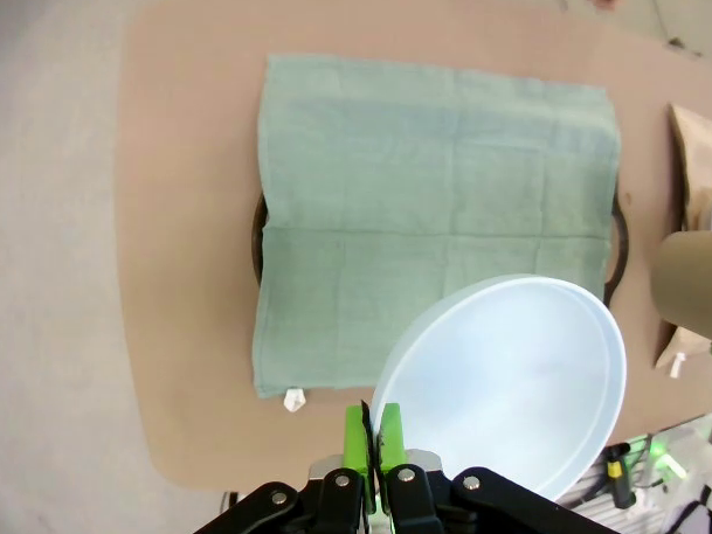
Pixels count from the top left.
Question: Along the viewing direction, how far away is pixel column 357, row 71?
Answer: About 41.0 cm.

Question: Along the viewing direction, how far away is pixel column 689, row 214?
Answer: About 44.9 cm.

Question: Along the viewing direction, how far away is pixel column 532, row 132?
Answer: About 42.0 cm.

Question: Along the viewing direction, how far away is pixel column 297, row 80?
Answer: About 40.5 cm.

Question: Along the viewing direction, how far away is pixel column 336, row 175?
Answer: About 41.4 cm.

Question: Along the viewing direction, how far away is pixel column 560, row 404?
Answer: About 18.0 cm.

